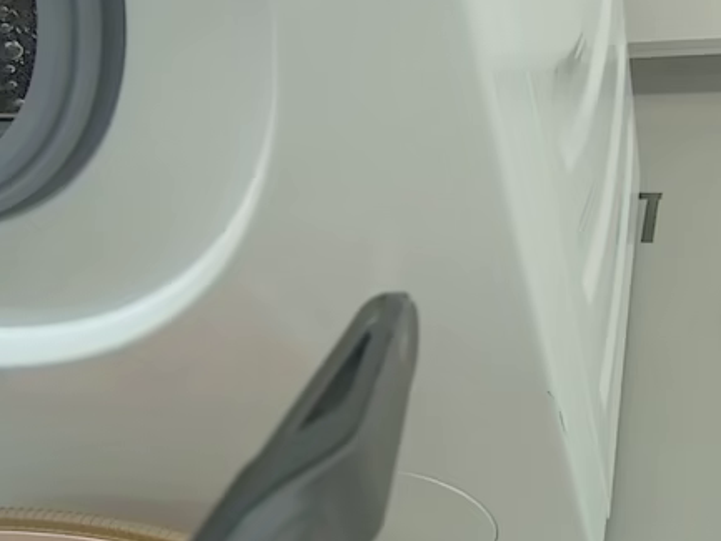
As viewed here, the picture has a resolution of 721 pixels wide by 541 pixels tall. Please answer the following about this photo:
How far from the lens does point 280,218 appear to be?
1.181 feet

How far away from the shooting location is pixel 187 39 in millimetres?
341

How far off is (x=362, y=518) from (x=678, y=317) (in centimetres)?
64.9

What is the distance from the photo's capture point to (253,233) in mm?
369

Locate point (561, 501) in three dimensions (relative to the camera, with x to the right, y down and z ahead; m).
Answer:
(0.112, 0.131, 0.443)

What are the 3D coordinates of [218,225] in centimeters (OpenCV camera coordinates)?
(-6.1, -2.0, 39.3)

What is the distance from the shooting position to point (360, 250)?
1.178ft

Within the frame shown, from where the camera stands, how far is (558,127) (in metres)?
0.408

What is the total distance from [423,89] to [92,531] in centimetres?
32.9

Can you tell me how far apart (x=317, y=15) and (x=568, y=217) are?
18.9 centimetres

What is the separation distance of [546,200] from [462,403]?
0.111 meters

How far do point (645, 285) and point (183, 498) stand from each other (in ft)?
1.421

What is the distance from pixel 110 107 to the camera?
0.377 meters

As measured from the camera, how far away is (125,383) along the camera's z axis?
1.518ft

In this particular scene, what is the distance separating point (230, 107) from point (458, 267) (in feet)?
0.369

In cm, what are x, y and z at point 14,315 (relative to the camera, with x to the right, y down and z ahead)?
(-17.9, 2.5, 47.9)

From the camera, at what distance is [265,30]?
0.323 meters

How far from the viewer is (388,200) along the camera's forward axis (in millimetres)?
337
